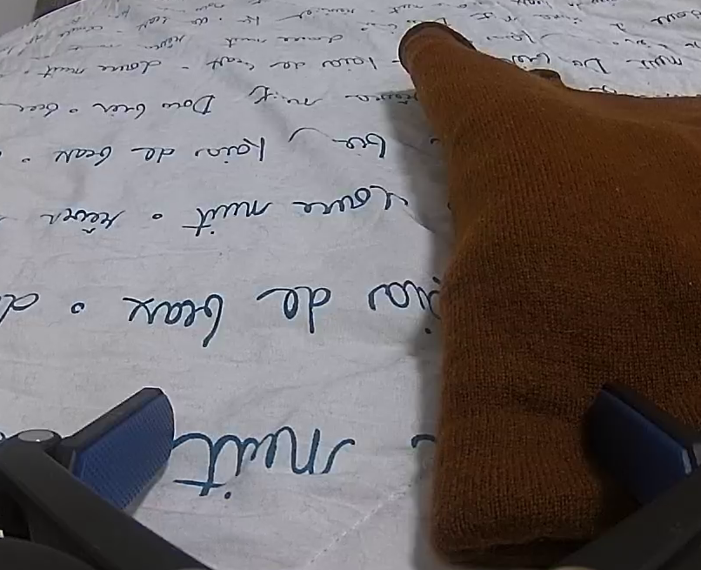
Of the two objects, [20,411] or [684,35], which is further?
[684,35]

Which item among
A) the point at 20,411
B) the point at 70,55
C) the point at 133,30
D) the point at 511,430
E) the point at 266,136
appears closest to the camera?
the point at 511,430

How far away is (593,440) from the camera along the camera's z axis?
0.13m

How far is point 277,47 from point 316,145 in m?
0.19

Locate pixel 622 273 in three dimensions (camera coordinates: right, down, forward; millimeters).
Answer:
(70, -2, 159)

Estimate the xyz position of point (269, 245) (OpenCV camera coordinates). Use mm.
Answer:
(-30, -14, 237)

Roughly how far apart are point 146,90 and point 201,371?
0.27 metres

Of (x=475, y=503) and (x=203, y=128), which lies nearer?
(x=475, y=503)

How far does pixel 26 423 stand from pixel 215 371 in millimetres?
57

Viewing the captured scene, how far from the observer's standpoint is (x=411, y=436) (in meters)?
0.15

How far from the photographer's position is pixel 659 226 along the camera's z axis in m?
0.17

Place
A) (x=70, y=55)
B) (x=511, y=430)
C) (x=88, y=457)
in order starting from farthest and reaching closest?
1. (x=70, y=55)
2. (x=511, y=430)
3. (x=88, y=457)

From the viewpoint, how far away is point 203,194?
0.28 meters

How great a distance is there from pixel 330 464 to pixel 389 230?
0.11m

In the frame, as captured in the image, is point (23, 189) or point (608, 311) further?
point (23, 189)

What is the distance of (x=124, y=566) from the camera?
67 millimetres

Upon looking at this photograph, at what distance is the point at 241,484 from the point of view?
146 millimetres

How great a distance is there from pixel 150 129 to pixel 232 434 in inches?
9.35

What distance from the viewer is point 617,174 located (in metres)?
0.18

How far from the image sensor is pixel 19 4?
1041 mm

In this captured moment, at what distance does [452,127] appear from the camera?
9.38 inches

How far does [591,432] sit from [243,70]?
0.35m

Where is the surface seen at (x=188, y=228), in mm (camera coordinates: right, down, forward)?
(-65, -22, 255)
